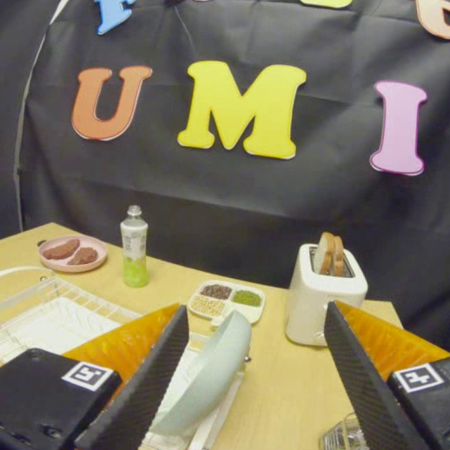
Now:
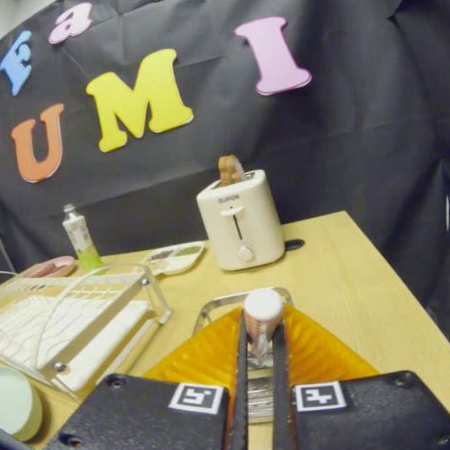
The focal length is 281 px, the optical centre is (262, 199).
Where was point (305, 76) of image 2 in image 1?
[418, 166]
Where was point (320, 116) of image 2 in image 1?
[407, 206]
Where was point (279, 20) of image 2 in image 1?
[421, 94]
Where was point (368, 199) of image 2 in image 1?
[407, 289]
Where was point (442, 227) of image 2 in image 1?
[444, 323]
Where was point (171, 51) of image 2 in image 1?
[301, 73]
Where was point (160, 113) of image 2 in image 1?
[261, 135]
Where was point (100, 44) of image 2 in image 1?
[223, 24]
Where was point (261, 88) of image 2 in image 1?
[375, 161]
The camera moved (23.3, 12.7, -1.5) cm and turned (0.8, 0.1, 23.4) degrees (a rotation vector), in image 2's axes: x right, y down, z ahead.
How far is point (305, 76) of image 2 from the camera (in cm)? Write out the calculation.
Same point in image 1: (418, 166)
Lens distortion: too large to triangulate
Depth ≈ 72.0 cm
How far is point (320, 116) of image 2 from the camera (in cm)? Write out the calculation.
Same point in image 1: (407, 206)
Lens distortion: too large to triangulate
Depth ≈ 74.1 cm
